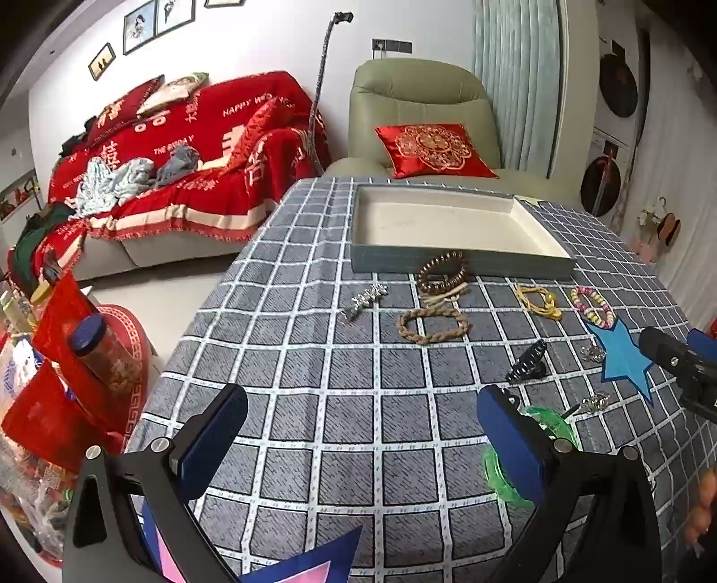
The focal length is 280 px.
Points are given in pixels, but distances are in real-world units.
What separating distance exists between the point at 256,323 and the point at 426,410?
171 mm

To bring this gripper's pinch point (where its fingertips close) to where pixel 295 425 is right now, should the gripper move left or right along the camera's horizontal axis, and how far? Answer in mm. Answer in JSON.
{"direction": "left", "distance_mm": 46}

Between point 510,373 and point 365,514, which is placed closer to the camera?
point 365,514

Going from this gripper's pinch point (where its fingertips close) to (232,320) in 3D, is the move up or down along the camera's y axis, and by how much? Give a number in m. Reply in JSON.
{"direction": "up", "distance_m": 0.022}

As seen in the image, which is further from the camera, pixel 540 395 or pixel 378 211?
pixel 378 211

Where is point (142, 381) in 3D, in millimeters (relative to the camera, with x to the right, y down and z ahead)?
(-421, 143, 394)

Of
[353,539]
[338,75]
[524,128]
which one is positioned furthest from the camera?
[338,75]

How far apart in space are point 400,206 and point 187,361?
38.2 centimetres

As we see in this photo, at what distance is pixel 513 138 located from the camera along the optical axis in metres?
1.085

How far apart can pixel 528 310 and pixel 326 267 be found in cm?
22.8

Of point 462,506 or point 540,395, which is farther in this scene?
point 540,395

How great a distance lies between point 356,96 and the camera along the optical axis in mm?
1074

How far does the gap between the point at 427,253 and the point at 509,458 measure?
9.23 inches

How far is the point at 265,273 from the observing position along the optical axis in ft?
1.010

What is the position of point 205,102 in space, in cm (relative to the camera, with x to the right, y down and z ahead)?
(-92.0, -119.9, 109.3)

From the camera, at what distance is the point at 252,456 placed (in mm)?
157

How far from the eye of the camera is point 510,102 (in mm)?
999

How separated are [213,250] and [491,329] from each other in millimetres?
1173

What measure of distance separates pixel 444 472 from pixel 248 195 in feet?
3.340

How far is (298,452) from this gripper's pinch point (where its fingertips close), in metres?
0.079

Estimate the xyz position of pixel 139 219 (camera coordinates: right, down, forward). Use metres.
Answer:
(-1.002, -0.391, 0.899)

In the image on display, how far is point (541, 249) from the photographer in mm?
353

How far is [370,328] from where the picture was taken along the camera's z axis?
24.2 centimetres

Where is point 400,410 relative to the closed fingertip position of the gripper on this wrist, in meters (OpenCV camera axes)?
(0.028, 0.038, 0.053)

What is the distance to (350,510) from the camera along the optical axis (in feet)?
0.433

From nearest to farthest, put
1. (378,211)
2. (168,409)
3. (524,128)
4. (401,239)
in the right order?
1. (168,409)
2. (401,239)
3. (378,211)
4. (524,128)

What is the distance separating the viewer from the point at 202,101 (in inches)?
42.74
